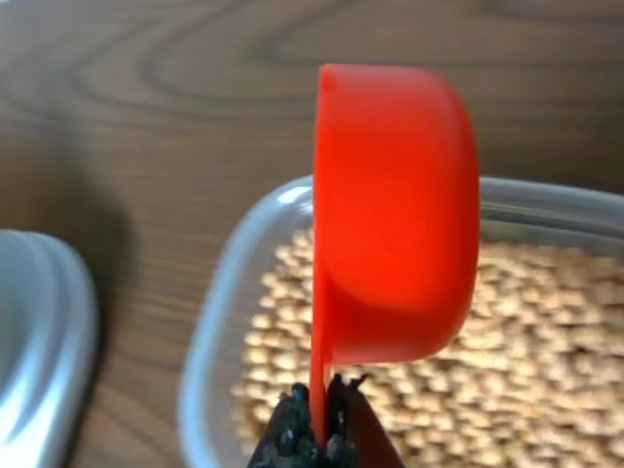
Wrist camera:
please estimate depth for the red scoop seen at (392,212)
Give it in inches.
Roughly 3.6 in from the viewpoint.
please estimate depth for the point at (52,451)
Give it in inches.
Roughly 12.1 in from the viewpoint.
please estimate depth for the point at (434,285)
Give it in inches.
Roughly 3.6 in from the viewpoint.
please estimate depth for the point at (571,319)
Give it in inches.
Roughly 6.5 in from the viewpoint.
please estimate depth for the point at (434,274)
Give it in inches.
Roughly 3.6 in from the viewpoint.
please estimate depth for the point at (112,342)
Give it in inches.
Roughly 13.1 in from the viewpoint.
